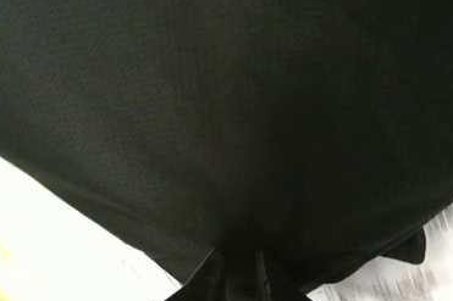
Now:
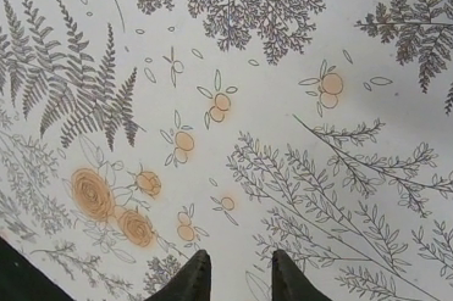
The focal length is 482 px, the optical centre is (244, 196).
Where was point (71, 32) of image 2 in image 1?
out of view
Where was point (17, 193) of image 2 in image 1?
out of view
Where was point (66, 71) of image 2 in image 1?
out of view
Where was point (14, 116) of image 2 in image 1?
out of view
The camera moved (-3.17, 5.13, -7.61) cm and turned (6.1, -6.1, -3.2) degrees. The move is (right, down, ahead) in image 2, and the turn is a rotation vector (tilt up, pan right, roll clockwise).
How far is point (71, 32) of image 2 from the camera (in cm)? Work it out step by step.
Same point in image 1: out of view, so can't triangulate
Depth by eye ≈ 28.4 cm
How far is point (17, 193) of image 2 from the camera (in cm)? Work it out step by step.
Same point in image 1: out of view, so can't triangulate
Depth by eye ≈ 37.9 cm
